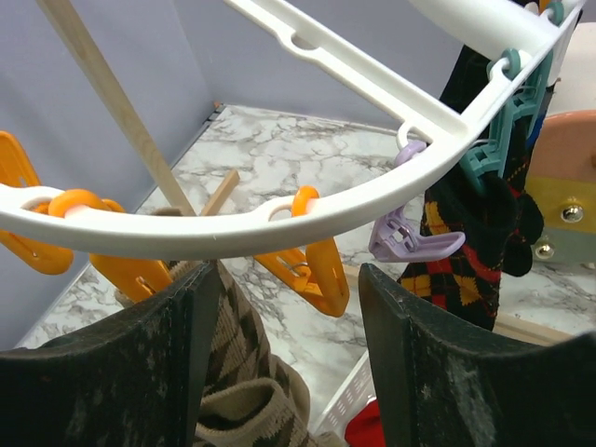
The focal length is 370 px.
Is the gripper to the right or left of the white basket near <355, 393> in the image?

Left

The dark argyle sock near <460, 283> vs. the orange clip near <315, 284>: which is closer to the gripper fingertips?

The orange clip

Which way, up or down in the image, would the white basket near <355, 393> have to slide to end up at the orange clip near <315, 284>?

Up

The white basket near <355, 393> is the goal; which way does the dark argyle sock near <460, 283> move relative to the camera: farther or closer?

Farther

